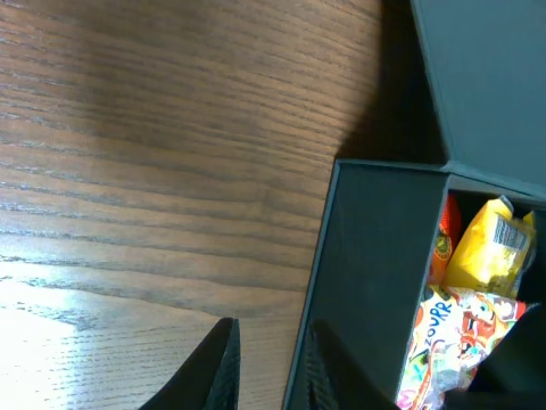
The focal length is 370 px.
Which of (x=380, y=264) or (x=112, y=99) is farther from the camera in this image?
(x=380, y=264)

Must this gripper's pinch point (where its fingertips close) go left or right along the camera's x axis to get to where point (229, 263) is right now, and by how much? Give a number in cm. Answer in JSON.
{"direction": "left", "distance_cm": 2.4}

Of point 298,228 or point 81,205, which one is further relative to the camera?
point 298,228

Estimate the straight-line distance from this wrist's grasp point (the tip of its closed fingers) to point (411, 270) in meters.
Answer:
0.106

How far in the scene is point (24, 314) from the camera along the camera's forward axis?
0.169m

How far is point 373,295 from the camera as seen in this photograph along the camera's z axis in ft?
0.640

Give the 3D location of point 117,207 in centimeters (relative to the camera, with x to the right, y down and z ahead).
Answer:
(-7.6, 0.1, 18.0)

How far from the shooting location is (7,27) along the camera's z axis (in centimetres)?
15.0

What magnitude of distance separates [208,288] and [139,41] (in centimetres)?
13.2

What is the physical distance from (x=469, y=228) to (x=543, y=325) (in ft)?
0.420

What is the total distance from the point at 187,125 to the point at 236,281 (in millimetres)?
93

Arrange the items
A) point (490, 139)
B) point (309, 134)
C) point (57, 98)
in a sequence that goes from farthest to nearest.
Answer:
point (309, 134), point (490, 139), point (57, 98)

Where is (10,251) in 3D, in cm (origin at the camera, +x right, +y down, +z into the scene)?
(-11.7, 2.1, 16.3)

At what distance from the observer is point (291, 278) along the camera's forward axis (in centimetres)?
23.4

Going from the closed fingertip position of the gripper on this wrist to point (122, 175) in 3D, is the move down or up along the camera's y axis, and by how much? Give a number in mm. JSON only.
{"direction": "up", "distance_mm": 48}

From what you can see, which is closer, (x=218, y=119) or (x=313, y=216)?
(x=218, y=119)

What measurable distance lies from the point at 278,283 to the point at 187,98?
121mm

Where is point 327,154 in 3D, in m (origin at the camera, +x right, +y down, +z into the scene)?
(0.034, -0.032, 0.232)

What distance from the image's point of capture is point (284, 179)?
0.724ft

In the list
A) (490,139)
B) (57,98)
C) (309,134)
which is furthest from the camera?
(309,134)

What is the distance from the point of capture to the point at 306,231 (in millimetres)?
234

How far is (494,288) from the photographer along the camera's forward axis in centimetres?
25.3

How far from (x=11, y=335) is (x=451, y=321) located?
0.782 ft

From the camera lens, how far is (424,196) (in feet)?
0.576

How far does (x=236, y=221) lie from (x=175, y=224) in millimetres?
34

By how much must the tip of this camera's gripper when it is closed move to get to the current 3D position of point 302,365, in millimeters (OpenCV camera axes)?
(20, 71, 146)

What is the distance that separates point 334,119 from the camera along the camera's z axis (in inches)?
9.06
